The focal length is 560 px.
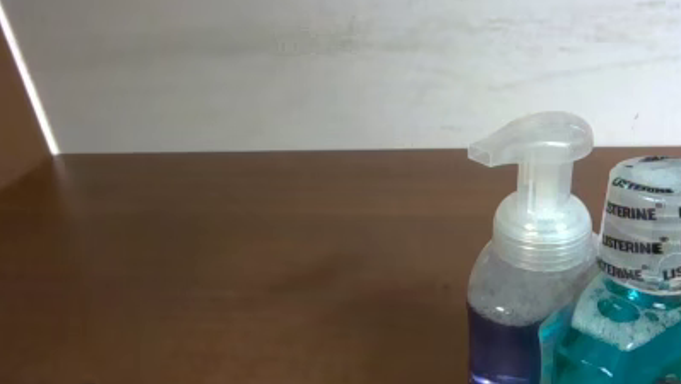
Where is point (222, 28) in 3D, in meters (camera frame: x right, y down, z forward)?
(-0.127, -0.178, 0.622)

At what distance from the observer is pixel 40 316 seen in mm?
439

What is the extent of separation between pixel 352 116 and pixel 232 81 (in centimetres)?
14.3

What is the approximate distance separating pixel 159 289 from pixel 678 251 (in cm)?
39.1

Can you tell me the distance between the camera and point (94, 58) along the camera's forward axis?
68.5cm

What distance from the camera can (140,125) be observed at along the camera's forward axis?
713 millimetres

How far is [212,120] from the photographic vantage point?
2.240 ft

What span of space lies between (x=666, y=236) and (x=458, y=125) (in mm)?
475

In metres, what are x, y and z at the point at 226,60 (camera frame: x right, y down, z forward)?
(-0.127, -0.147, 0.638)

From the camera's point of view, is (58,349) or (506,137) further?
(58,349)

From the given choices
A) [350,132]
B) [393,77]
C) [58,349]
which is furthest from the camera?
[350,132]

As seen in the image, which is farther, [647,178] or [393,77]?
[393,77]

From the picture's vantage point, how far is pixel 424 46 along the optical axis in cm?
57.8

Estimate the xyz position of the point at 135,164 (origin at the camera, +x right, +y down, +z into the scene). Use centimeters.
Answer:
(-25.0, -3.3, 70.1)

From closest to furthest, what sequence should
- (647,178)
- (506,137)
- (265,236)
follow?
1. (647,178)
2. (506,137)
3. (265,236)

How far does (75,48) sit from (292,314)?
0.476 meters

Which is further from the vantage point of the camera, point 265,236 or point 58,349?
point 265,236

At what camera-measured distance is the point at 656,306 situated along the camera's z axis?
0.156 metres

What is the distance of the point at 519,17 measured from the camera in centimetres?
54.2

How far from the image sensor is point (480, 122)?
0.602 m

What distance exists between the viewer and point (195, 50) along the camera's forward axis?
643mm

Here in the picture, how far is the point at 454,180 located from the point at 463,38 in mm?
145

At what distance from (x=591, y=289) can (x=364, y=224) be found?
0.336 meters
